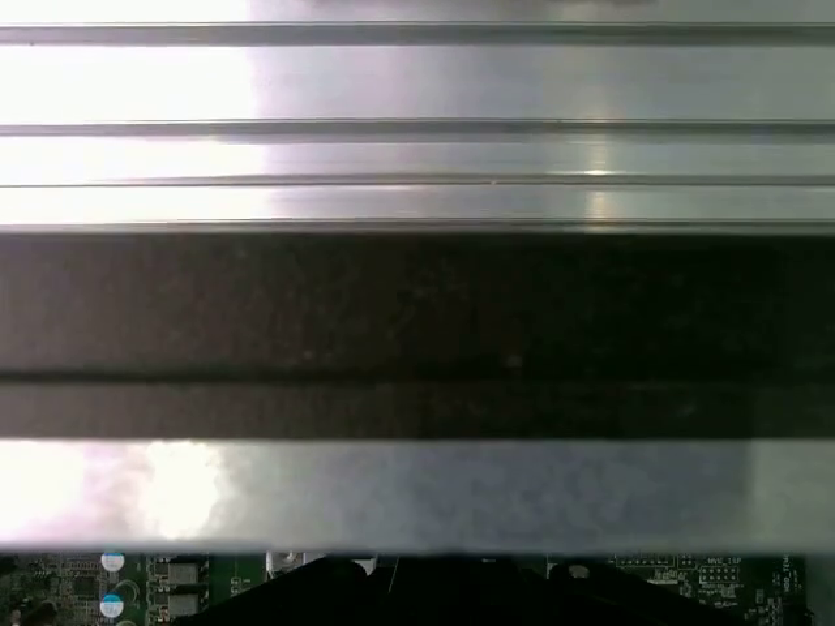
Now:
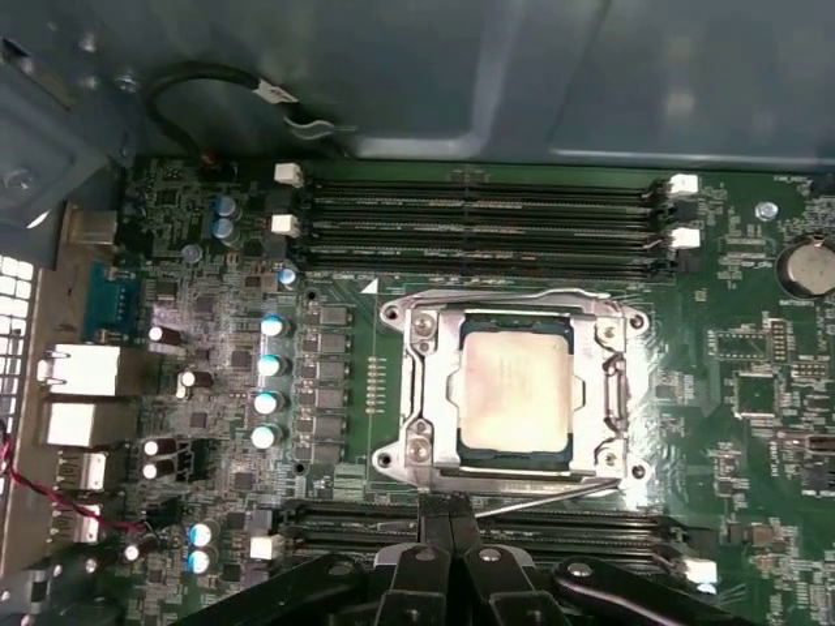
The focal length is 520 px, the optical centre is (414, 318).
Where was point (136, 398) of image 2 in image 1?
out of view
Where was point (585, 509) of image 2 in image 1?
out of view
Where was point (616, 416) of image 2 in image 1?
out of view
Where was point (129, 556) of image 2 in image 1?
out of view
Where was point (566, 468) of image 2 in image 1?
out of view
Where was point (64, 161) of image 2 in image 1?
out of view
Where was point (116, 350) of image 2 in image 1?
out of view
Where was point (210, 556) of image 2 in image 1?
out of view
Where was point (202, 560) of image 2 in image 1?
out of view
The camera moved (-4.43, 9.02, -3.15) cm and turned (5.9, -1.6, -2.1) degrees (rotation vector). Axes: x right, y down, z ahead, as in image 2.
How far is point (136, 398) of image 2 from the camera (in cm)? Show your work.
Match in image 1: out of view, so can't triangulate
Estimated depth: about 19.6 cm
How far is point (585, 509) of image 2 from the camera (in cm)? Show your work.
Match in image 1: out of view, so can't triangulate
Estimated depth: about 18.8 cm
